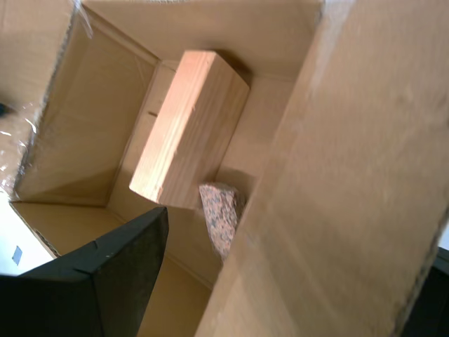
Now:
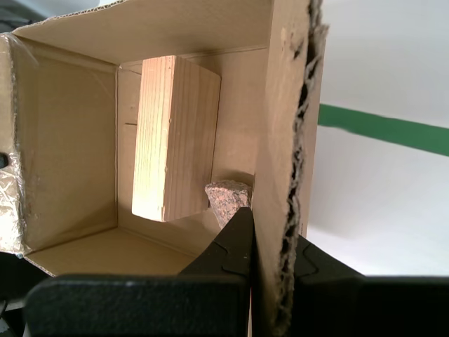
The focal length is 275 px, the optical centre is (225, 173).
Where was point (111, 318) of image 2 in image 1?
on the gripper
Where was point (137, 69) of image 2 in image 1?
[175, 68]
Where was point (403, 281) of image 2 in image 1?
on the gripper
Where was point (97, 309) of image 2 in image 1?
on the gripper
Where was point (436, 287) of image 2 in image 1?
on the gripper
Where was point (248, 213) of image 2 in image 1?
on the gripper
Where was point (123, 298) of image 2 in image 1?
on the gripper
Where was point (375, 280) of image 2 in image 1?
on the gripper
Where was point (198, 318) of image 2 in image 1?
on the gripper
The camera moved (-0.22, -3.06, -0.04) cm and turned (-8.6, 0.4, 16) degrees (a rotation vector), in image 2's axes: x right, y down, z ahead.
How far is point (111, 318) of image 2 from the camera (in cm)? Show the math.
In image 1: it moves with the camera, so can't triangulate
Depth by eye ≈ 3.7 cm
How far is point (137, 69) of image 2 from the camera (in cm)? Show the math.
In image 1: (175, 68)
Lens distortion: small
Corrected for the turn = (175, 68) rotated by (8.6, -0.4, -16) degrees = (135, 38)
Shift in y = 38 − 69 = -31 px
Pixels from centre = 38 − 173 = -135 px
Depth = (focal length × move down − pixels from centre × move ahead) / shift = (275 × (-3.06) − (-135) × (-0.04)) / (-31) = (-841.5 − 5.4) / (-31) = -846.9 / (-31) = 27.3 cm
